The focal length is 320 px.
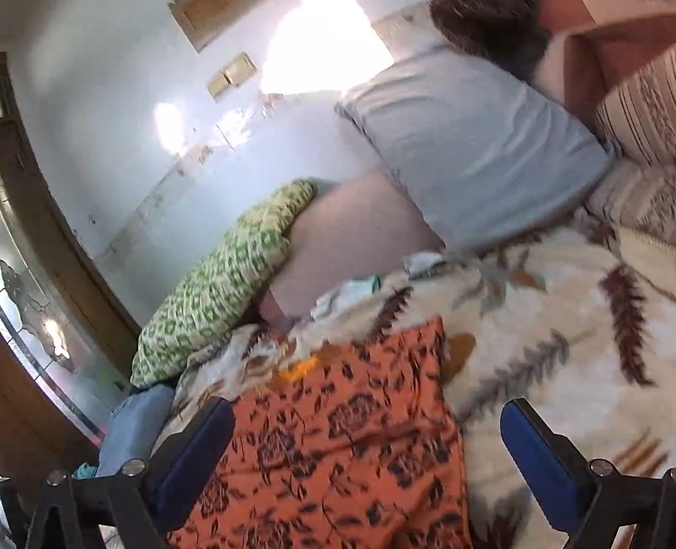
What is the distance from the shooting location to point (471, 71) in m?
0.582

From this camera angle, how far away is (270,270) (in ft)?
2.459

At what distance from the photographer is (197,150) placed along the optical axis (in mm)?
985

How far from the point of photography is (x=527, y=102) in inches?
19.22

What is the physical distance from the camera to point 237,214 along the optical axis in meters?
1.076

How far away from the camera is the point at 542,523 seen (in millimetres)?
158

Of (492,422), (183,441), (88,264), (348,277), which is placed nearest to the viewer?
(183,441)

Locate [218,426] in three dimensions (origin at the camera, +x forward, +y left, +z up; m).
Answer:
(0.091, 0.040, -0.048)

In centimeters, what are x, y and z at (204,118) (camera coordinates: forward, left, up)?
(92.9, 45.5, 53.2)

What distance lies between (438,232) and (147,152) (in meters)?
1.104

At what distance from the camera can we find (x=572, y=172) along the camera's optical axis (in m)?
0.415

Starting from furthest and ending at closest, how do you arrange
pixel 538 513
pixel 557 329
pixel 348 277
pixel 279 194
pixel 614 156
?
pixel 279 194 → pixel 348 277 → pixel 614 156 → pixel 557 329 → pixel 538 513

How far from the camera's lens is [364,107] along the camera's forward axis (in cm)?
66.6

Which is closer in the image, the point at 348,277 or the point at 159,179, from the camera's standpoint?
the point at 348,277

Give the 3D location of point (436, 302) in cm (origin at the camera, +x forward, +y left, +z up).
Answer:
(52.4, -16.7, -4.7)

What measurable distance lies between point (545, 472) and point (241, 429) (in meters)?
0.503

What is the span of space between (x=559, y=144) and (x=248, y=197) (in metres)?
0.915

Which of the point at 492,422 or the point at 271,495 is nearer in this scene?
the point at 492,422

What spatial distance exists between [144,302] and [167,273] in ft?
0.928

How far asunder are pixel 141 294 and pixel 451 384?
1473 millimetres

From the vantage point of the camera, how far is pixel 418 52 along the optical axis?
68.5 cm

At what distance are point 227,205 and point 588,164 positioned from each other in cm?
104.7

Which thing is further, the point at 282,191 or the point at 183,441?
the point at 282,191
